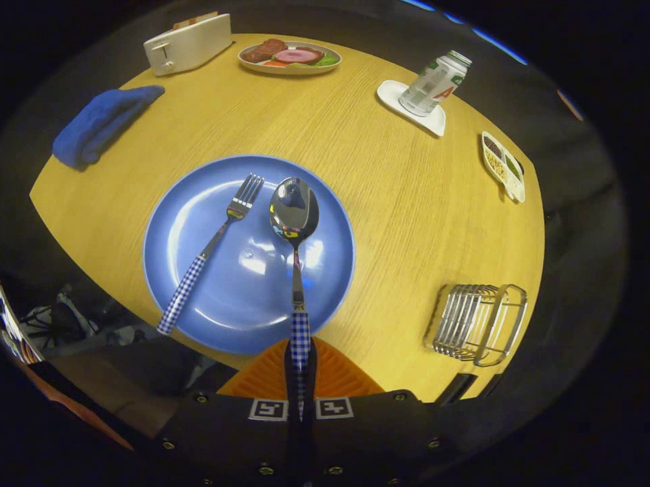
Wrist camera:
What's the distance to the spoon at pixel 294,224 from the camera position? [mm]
around 172 mm
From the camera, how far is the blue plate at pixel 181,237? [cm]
around 19.4 cm
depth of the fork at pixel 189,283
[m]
around 0.172 m
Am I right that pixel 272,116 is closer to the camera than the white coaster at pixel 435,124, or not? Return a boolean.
true
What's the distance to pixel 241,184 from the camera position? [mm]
around 215 mm
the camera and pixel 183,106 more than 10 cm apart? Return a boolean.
true
